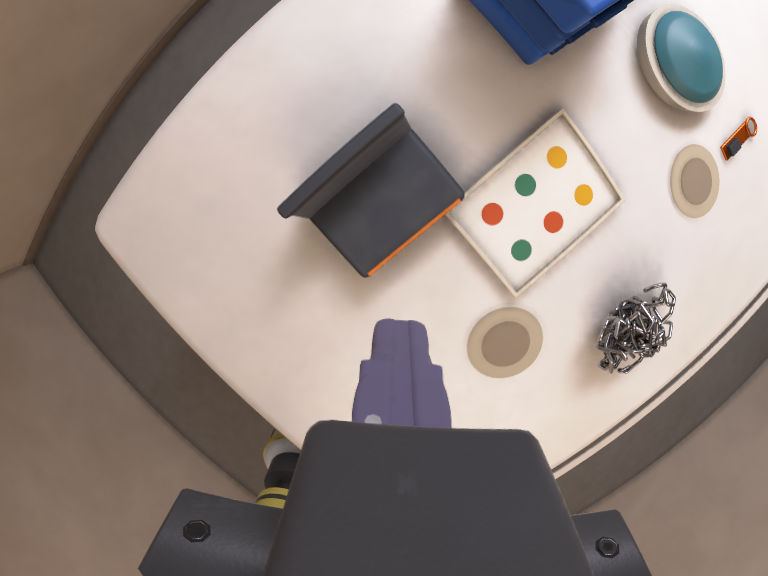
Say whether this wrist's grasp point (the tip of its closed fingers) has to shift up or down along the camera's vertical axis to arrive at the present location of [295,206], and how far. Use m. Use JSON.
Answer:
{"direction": "up", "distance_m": 0.097}

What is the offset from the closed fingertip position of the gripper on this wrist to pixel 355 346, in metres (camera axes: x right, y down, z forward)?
(-0.045, 0.058, 0.355)

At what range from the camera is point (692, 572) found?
0.919m

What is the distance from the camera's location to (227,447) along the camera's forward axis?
4.966ft

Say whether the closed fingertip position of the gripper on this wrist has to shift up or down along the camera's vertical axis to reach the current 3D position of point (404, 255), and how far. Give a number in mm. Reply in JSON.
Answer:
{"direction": "up", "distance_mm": 61}

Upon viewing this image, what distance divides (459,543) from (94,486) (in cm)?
157.7

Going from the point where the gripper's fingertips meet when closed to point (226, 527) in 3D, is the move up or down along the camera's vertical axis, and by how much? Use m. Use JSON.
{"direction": "down", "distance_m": 0.017}

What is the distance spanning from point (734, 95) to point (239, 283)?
80.4 cm

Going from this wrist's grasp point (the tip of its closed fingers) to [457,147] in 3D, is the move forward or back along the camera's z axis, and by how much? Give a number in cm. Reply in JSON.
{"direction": "forward", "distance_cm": 26.8}

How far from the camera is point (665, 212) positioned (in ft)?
1.457

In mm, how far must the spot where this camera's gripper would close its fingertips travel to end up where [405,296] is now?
331

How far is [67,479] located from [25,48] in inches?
52.19

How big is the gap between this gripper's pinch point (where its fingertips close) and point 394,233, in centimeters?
26.3

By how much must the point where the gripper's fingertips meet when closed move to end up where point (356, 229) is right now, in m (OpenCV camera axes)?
(-0.036, -0.085, 0.251)

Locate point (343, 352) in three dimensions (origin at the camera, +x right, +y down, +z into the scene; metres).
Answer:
(-0.055, 0.088, 0.526)

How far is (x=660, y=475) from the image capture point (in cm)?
141.7

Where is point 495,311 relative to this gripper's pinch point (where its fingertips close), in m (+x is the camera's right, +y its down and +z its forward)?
(0.140, 0.010, 0.330)

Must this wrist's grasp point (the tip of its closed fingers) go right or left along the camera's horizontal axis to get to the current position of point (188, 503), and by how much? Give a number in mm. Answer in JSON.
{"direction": "left", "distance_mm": 40}

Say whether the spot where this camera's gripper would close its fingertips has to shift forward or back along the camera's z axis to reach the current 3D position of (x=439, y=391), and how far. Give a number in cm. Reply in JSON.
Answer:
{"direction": "back", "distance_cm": 5.5}

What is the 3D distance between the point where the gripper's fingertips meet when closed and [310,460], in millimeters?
127
